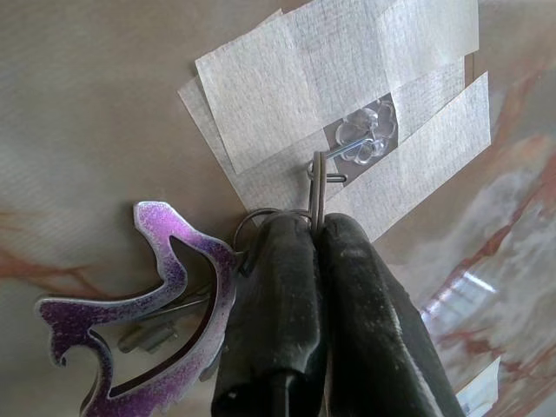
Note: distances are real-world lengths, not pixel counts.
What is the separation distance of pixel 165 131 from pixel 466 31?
0.345 ft

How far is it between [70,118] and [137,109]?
0.58 inches

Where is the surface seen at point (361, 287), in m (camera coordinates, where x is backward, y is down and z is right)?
(-0.062, 0.015, 0.015)

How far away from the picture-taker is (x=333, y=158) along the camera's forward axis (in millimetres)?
117

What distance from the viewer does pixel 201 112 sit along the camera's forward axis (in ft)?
0.300

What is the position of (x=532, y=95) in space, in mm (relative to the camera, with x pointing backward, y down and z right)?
(-150, -46, 111)

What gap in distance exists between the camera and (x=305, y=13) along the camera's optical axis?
3.61 inches

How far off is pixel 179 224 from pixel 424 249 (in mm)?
120

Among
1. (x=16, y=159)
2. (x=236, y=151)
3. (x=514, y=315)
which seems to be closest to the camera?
(x=16, y=159)

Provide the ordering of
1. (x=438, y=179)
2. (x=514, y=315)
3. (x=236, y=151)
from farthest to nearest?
(x=514, y=315)
(x=438, y=179)
(x=236, y=151)

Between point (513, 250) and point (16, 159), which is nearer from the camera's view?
point (16, 159)

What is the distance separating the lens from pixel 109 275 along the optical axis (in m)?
0.100

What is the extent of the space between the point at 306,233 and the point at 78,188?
0.198ft

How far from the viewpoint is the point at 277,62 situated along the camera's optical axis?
9.4 cm

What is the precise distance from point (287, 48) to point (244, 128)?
0.024m

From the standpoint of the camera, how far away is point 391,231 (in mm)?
148

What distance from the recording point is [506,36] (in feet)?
0.414

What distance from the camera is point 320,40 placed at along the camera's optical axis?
97 millimetres

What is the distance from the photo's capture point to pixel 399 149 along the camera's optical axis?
0.421 ft

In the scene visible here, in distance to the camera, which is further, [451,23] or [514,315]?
[514,315]

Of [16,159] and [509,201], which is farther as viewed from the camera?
[509,201]

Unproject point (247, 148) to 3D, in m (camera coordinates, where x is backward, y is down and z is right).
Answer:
(-0.101, -0.016, -0.009)

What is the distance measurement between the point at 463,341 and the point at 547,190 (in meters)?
0.122
